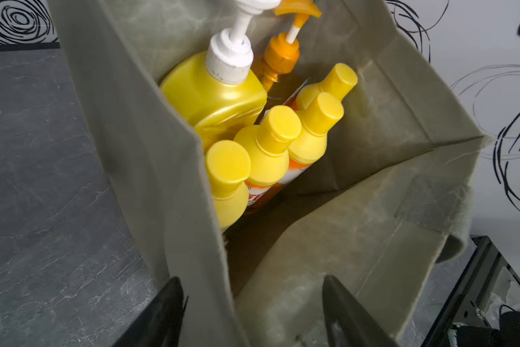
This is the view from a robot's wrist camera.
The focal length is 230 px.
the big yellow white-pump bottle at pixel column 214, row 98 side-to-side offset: left: 0.03 m
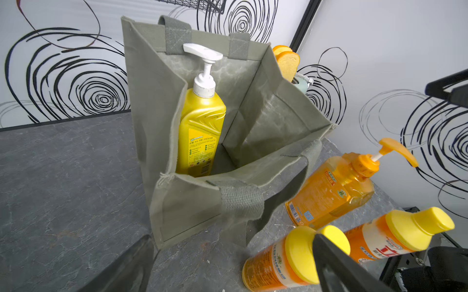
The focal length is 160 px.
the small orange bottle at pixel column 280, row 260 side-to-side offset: right: 0.06 m
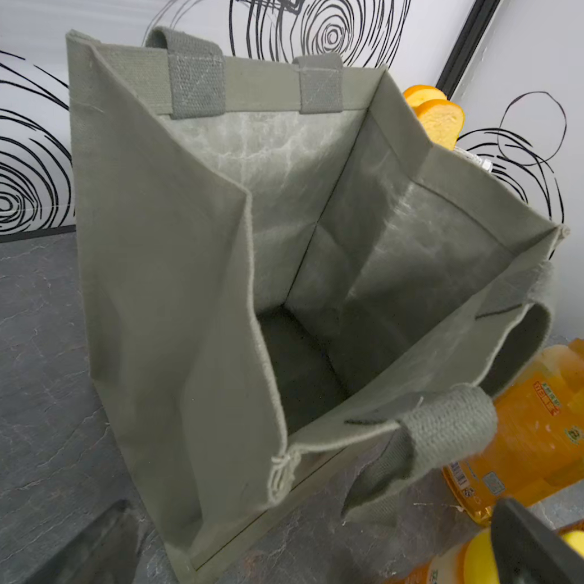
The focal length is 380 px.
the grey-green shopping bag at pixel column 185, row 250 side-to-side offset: left: 0.06 m
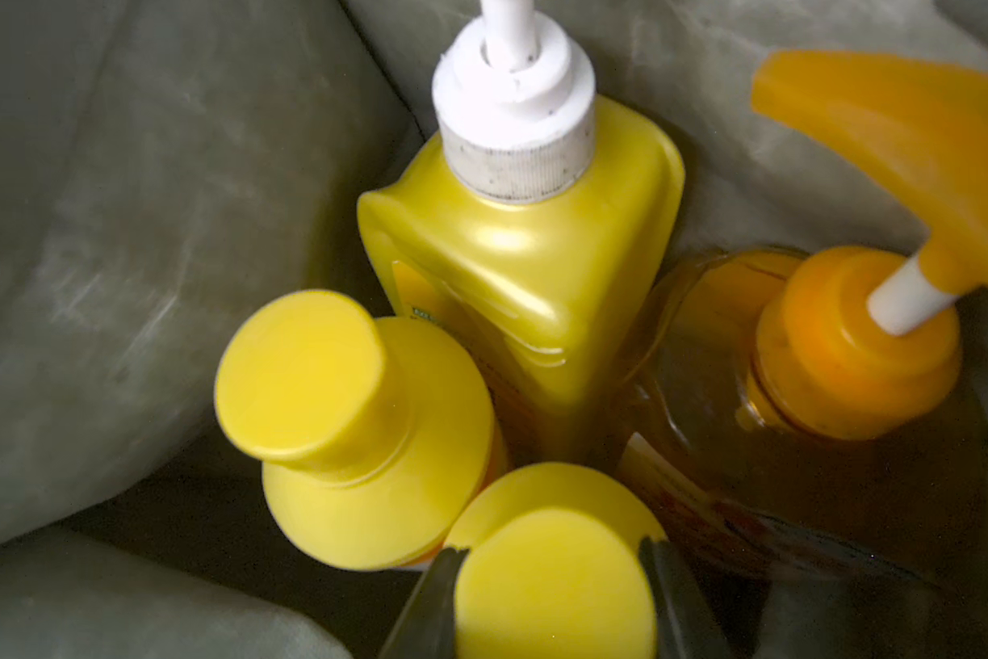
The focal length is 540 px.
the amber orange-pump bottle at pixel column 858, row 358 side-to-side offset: right: 0.06 m
